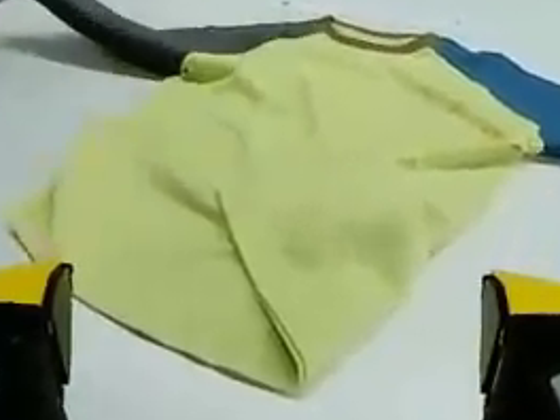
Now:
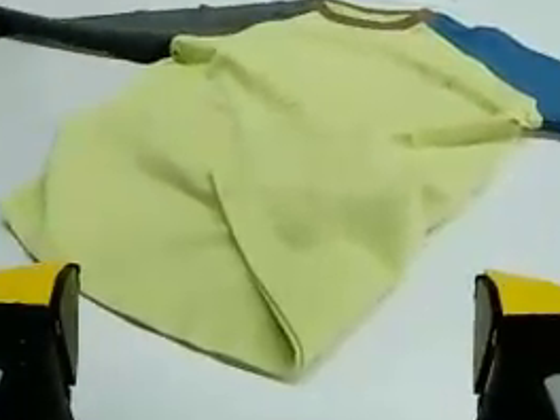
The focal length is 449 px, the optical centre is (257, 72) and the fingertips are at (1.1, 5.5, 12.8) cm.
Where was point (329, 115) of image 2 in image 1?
[335, 136]
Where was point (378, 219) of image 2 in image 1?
[382, 240]
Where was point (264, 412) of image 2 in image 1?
out of view
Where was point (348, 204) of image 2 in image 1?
[353, 224]
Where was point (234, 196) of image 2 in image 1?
[240, 214]
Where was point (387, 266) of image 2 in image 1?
[390, 285]
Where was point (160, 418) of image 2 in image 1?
out of view
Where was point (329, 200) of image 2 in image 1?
[334, 220]
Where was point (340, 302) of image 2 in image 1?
[343, 319]
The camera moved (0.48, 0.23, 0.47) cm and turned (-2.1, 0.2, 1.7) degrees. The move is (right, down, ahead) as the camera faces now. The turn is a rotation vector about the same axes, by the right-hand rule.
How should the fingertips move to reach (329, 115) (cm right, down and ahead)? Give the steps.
In image 1: (335, 136)
Lens distortion: small
With the camera's turn undone = (335, 136) rotated by (2.1, -0.2, -1.7) degrees = (335, 117)
Parallax in x = 335 − 329 = 6 px, too small to triangulate
Estimated depth ≈ 32.7 cm
Right of the camera = (x − centre x) × depth ÷ focal length = (329 − 257) × 32.7 ÷ 449 = 5.2 cm
Down from the camera = (y − centre y) × depth ÷ focal length = (115 − 72) × 32.7 ÷ 449 = 3.1 cm
Offset = (right, down, depth) − fingertips = (5.2, 3.1, 32.7) − (1.1, 5.5, 12.8) = (4.1, -2.4, 19.9) cm
If I closed now, would that point be between the fingertips? no
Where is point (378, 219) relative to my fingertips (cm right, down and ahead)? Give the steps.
In image 1: (382, 240)
Lens distortion: too large to triangulate
Estimated depth ≈ 23.4 cm
Right of the camera ≈ 6.7 cm
Down from the camera ≈ 8.2 cm
Offset = (right, down, depth) − fingertips = (6.7, 8.2, 23.4) − (1.1, 5.5, 12.8) = (5.6, 2.7, 10.6) cm
If I closed now, would that point be between the fingertips? no
